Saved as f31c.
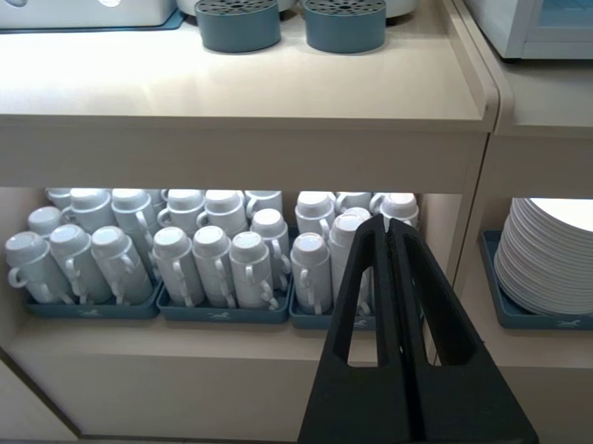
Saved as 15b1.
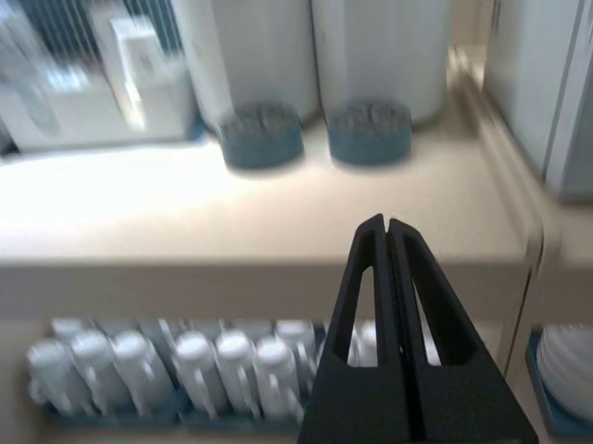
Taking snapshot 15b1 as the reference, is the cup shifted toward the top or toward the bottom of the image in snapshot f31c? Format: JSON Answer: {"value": "toward the top"}
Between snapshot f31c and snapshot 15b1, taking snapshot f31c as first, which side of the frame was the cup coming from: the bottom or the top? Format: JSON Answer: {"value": "the top"}
